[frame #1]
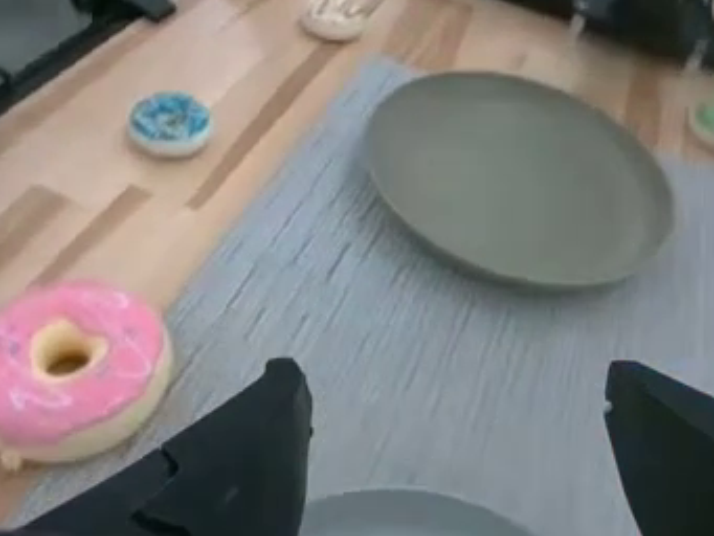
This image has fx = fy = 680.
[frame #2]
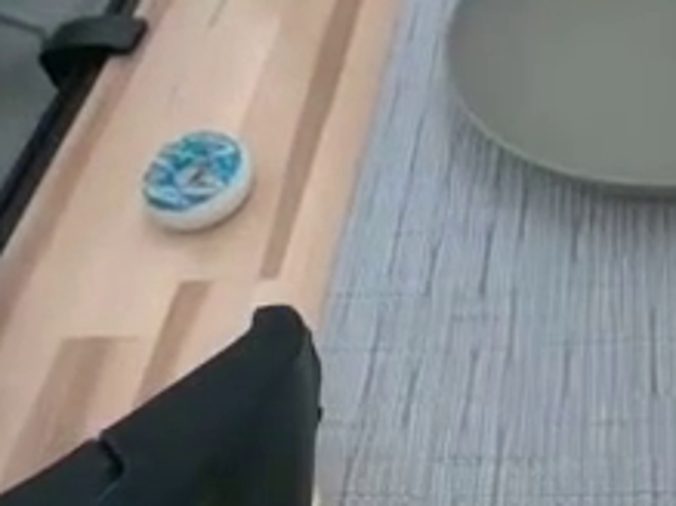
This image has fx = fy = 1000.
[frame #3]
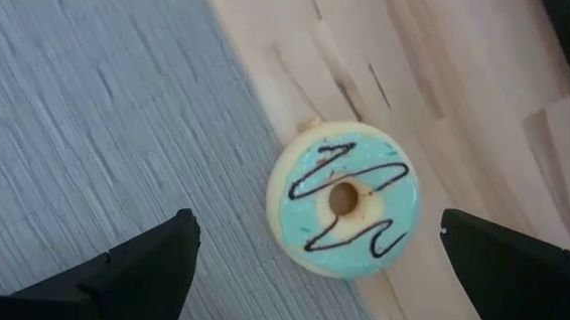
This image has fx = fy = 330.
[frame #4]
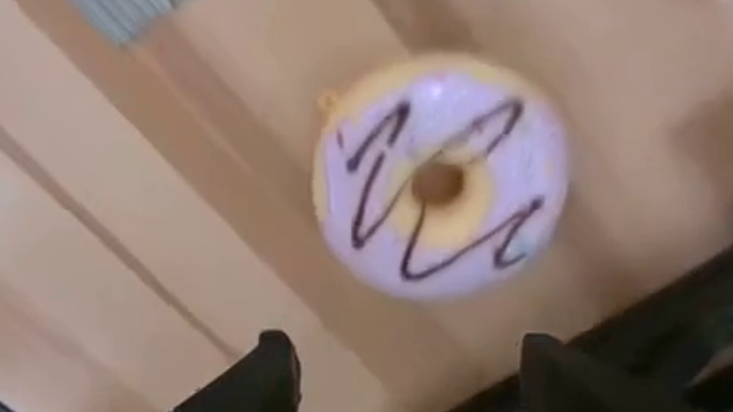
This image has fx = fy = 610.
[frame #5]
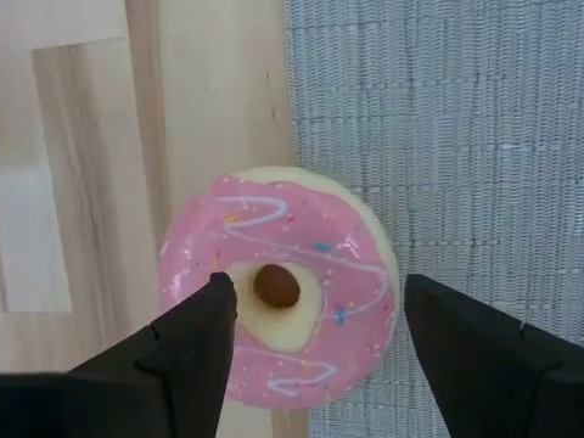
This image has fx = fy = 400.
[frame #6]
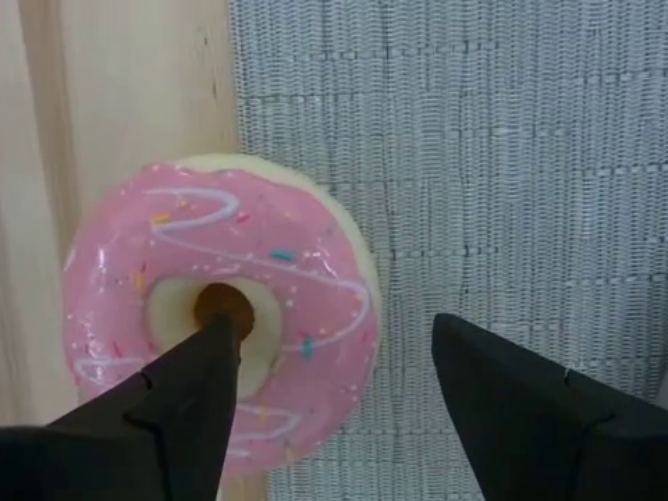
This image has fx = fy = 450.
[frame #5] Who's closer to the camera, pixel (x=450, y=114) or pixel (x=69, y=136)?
pixel (x=450, y=114)
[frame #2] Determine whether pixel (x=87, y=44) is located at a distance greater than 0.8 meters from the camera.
no
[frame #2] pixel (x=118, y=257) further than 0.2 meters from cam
yes
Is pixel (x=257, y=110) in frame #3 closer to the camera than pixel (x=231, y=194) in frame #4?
yes
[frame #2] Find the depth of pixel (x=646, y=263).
about 0.344 meters
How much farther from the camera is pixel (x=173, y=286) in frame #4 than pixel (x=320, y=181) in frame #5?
0.127 meters
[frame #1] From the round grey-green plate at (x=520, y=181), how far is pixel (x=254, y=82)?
about 0.195 meters
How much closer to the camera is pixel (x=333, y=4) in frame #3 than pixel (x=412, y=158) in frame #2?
0.222 meters
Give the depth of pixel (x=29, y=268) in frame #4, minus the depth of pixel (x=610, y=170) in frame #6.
0.118 meters
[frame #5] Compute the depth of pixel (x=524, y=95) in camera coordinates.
about 0.125 meters
